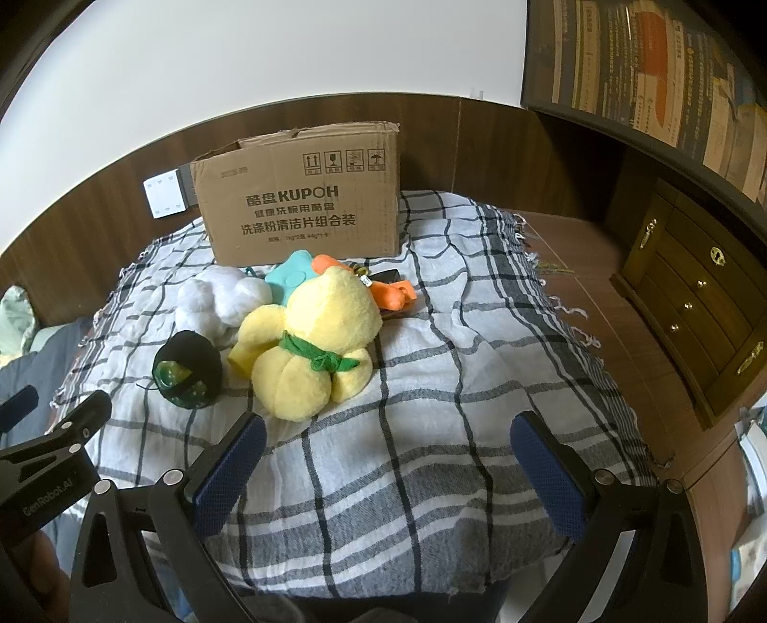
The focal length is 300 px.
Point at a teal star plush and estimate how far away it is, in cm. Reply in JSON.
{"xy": [294, 271], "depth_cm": 26.9}
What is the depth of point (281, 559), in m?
0.133
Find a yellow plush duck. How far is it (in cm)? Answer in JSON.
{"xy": [302, 353], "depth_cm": 19.2}
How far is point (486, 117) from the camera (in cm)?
38.4
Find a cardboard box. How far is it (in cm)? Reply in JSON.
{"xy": [312, 189], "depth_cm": 27.5}
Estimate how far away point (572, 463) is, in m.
0.065
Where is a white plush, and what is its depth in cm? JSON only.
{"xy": [214, 301], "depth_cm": 23.4}
